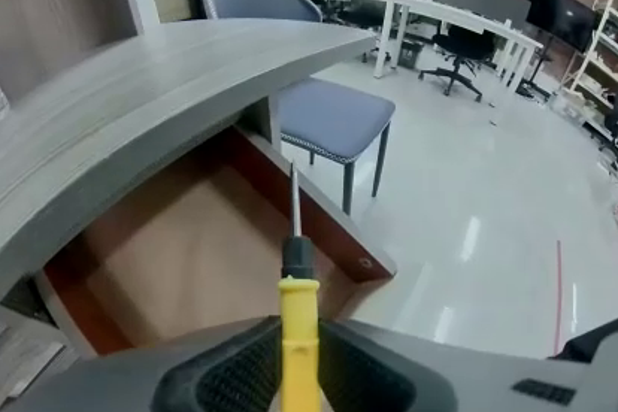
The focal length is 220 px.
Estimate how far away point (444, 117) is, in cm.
149.8
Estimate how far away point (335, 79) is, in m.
1.834
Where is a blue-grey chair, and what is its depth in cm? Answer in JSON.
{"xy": [326, 115], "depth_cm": 63.4}
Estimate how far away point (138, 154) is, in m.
0.064
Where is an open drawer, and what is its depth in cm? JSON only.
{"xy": [166, 269], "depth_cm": 17.7}
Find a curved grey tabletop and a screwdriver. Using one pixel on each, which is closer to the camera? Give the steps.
Curved grey tabletop: pixel (118, 109), depth ≈ 7.6 cm
Screwdriver: pixel (296, 300), depth ≈ 10.2 cm
Comparison: 7.6 < 10.2
Answer: curved grey tabletop
